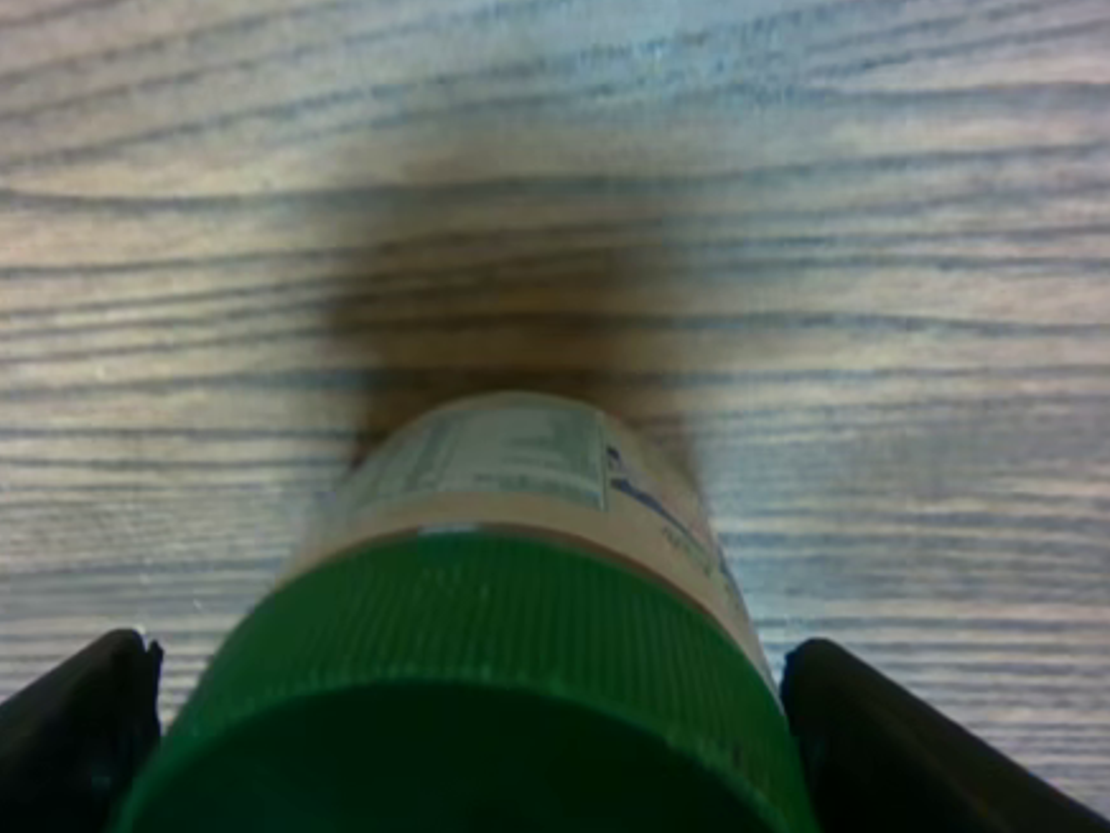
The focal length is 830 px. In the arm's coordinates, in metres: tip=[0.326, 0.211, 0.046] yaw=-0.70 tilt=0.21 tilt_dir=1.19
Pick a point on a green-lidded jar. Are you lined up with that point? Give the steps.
Green-lidded jar: pixel (490, 676)
Where the gripper would land: (512, 506)
Gap right in the image ≈ 0.002 m
Gap up in the image ≈ 0.019 m (as if seen from straight overhead; perspective puts the point's pixel below the landing spot)
Image right, in the arm's axes = (cos(yaw), sin(yaw)) = (cos(-0.70), sin(-0.70)) = (0.765, -0.644)
Image up, in the arm's axes = (-sin(yaw), cos(yaw)) = (0.644, 0.765)
Move = gap right × image right + gap up × image up = 0.002 × (0.765, -0.644) + 0.019 × (0.644, 0.765) = (0.014, 0.013) m
Goal = tip + move = (0.326, 0.211) + (0.014, 0.013) = (0.340, 0.224) m
Length of the move = √(0.014² + 0.013²) = 0.019 m
Lined up (within 0.02 m)? 0.019 < 0.02, so yes
